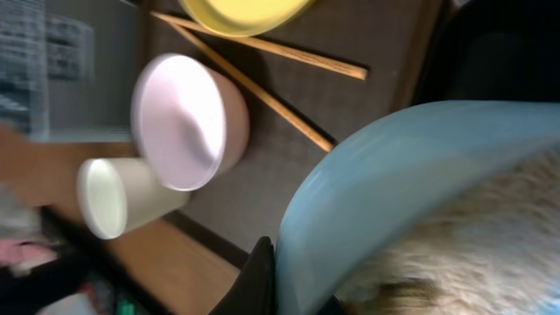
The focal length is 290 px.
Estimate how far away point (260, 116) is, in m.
0.256
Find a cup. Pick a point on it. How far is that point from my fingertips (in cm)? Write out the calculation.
Where the fingertips would meet: at (276, 260), depth ≈ 9.5 cm
Cup: at (125, 198), depth ≈ 24.6 cm
Ahead = object depth − fingertip depth = 24.6 − 9.5 = 15.1 cm
Right of the fingertips ≈ -13.2 cm
Down from the fingertips ≈ 0.2 cm
Straight-line distance = √(ahead² + right² + down²) = √(15.1² + (-13.2)² + 0.2²) = 20.1 cm
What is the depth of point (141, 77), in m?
0.340
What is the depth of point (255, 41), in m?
0.246
